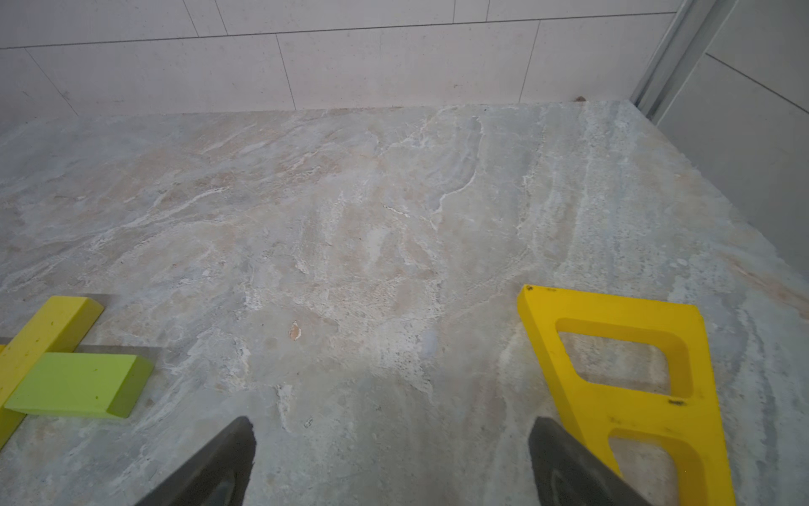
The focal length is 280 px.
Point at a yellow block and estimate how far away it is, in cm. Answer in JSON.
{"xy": [678, 420], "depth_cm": 13.8}
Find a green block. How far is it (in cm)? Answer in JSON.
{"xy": [91, 385], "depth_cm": 16.2}
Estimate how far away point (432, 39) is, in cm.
34.3
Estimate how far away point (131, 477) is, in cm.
14.7
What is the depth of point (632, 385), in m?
0.16
